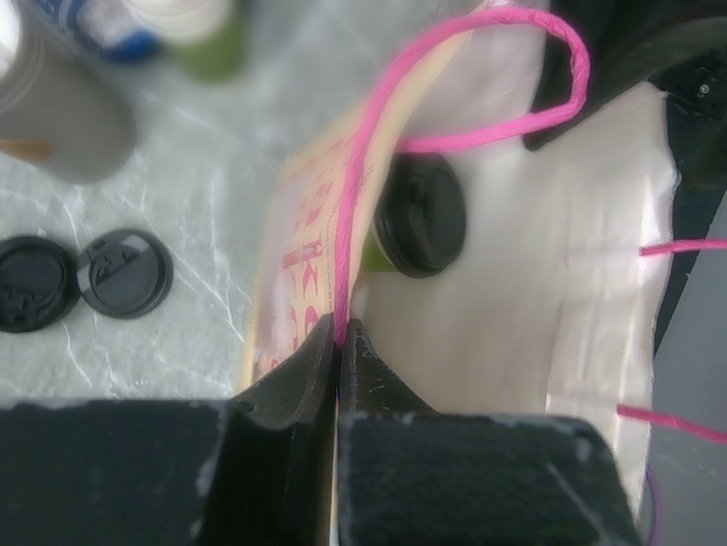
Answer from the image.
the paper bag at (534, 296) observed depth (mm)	266
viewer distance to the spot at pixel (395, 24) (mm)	477
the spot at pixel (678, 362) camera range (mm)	427
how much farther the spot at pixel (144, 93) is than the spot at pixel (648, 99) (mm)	247
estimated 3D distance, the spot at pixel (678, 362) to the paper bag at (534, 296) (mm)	270
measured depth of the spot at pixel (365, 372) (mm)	96
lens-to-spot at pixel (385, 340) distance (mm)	364
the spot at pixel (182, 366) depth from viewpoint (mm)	427
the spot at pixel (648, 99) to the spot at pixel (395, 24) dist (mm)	335
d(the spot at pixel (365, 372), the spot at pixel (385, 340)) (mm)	271
